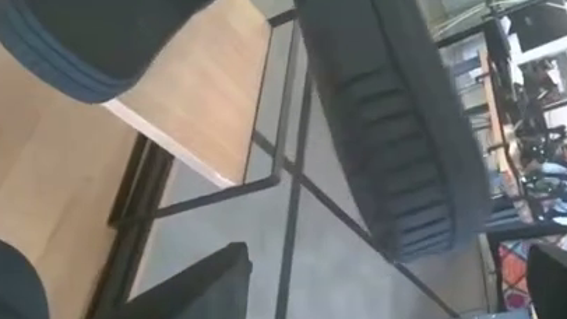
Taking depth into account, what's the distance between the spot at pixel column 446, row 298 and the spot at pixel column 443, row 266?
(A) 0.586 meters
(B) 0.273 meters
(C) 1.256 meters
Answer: (B) 0.273 meters
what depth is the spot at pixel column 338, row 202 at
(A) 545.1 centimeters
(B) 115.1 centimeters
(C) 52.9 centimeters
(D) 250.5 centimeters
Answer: (D) 250.5 centimeters
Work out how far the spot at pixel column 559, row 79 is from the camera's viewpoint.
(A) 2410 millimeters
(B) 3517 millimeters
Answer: (B) 3517 millimeters
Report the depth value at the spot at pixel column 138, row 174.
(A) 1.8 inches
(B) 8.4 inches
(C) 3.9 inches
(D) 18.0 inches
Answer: (D) 18.0 inches
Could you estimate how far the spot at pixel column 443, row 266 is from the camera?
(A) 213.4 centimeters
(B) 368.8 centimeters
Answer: (B) 368.8 centimeters
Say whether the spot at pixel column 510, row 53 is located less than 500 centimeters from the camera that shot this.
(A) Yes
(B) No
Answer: (A) Yes
